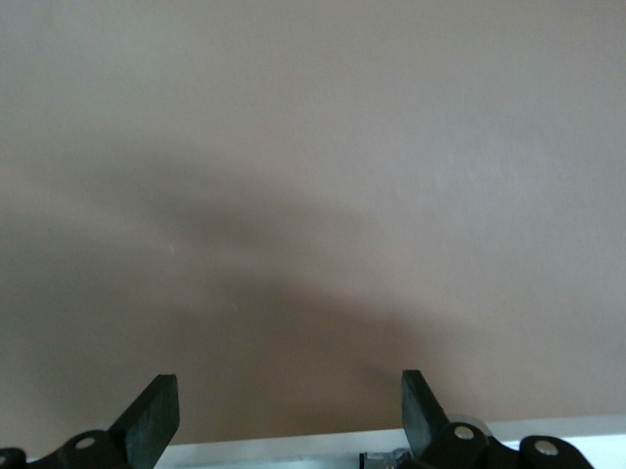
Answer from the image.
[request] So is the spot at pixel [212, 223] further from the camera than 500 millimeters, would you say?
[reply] No.
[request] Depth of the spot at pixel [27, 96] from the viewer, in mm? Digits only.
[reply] 271
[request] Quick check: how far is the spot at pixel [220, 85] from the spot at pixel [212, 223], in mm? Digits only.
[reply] 96
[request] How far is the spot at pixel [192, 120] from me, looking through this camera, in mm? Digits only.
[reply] 266
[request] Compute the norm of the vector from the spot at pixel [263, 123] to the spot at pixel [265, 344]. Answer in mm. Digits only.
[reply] 163
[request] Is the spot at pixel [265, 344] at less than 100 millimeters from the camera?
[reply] No.
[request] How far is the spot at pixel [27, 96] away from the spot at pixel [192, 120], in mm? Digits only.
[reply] 122
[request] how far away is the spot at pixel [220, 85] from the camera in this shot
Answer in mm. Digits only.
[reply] 261
